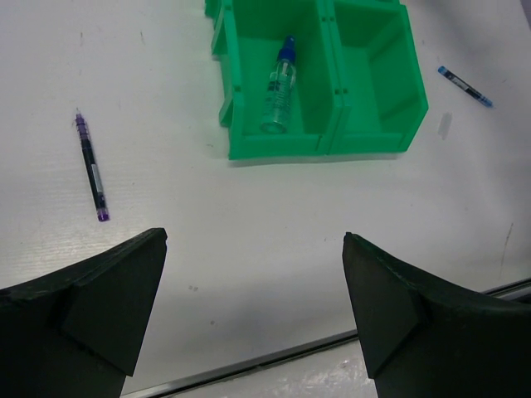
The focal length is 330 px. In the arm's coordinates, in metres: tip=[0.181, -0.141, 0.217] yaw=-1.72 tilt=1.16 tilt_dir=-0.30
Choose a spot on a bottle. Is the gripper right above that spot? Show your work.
Bottle: pixel (275, 118)
Spot straight below the gripper: (194, 265)
Offset right in the picture ~ 0.079 m
Offset up in the picture ~ 0.168 m
Picture right, in the arm's axes = (cos(yaw), sin(yaw)) = (cos(-1.72), sin(-1.72)) = (-0.149, -0.989)
Picture up, in the arm's axes = (-sin(yaw), cos(yaw)) = (0.989, -0.149)
Move = offset right * picture right + offset up * picture up = 0.079 * (-0.149, -0.989) + 0.168 * (0.989, -0.149) = (0.154, -0.103) m
Target = tip + move = (0.181, -0.141) + (0.154, -0.103) = (0.335, -0.244) m
Length of the move = sqrt(0.154**2 + (-0.103)**2) = 0.185 m
Lined up (within 0.02 m)? 0.185 >= 0.02, so no
